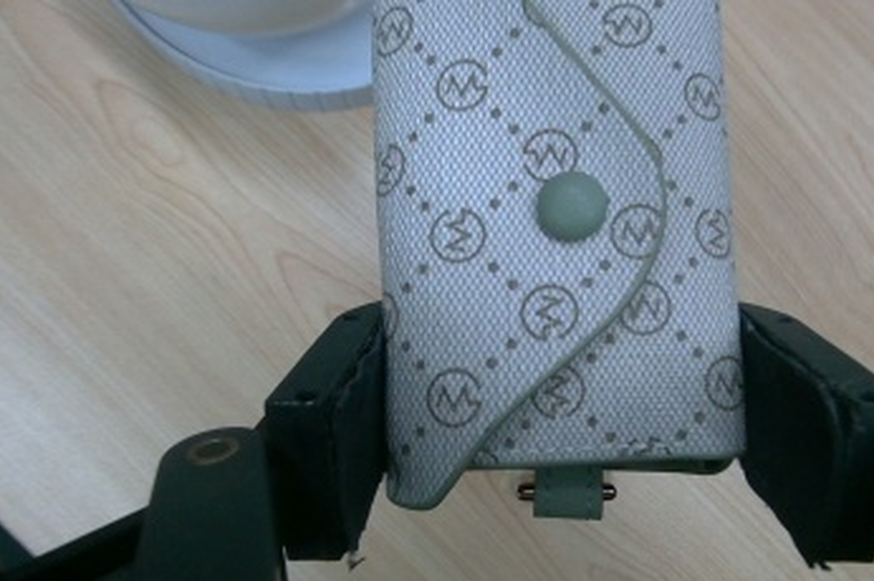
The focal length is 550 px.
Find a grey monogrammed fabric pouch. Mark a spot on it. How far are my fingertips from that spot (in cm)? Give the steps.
Where the fingertips would meet: at (557, 334), depth ≈ 11.2 cm
Grey monogrammed fabric pouch: at (562, 309), depth ≈ 8.2 cm
Ahead = object depth - fingertip depth = 8.2 - 11.2 = -3.0 cm
Right of the fingertips ≈ -0.2 cm
Down from the fingertips ≈ -0.6 cm
Straight-line distance = √(ahead² + right² + down²) = √((-3.0)² + (-0.2)² + (-0.6)²) = 3.1 cm
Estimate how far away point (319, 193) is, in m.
0.222
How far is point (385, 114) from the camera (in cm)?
8.7
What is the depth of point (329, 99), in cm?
21.8
